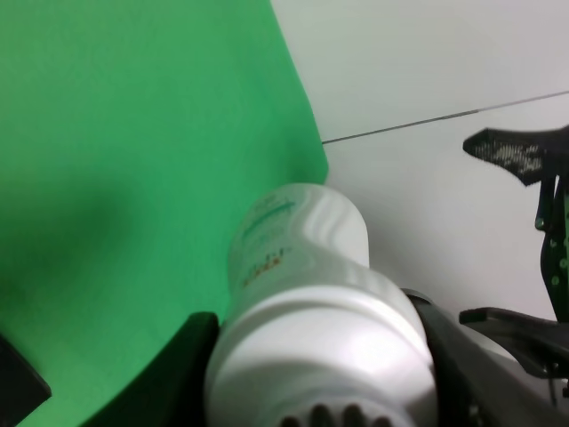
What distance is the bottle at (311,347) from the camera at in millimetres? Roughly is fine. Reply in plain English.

89 mm.

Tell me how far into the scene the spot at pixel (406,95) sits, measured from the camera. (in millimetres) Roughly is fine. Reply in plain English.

I'd estimate 722 mm.

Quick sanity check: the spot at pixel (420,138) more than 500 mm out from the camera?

yes

